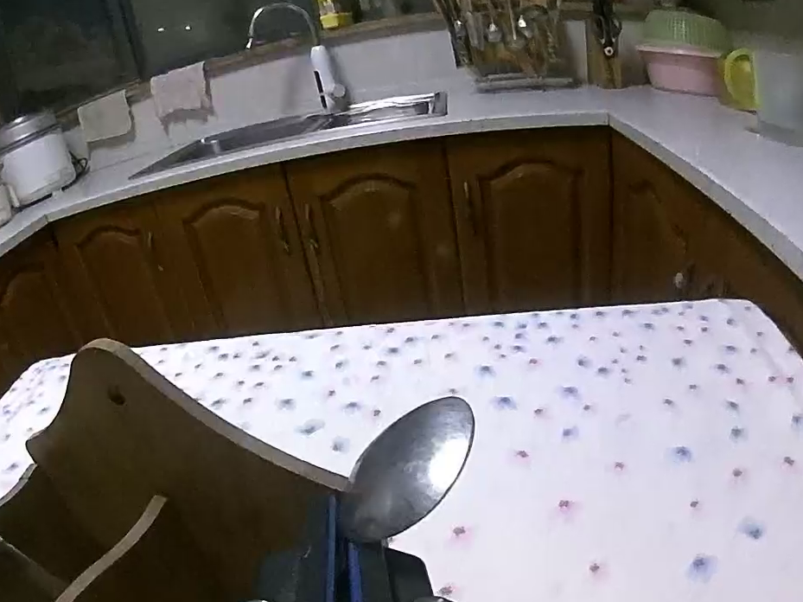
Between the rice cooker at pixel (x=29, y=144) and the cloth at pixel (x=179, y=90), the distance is 0.5 m.
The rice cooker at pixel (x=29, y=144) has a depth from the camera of 1.4 m.
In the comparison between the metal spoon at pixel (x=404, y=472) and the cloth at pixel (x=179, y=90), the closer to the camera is the metal spoon.
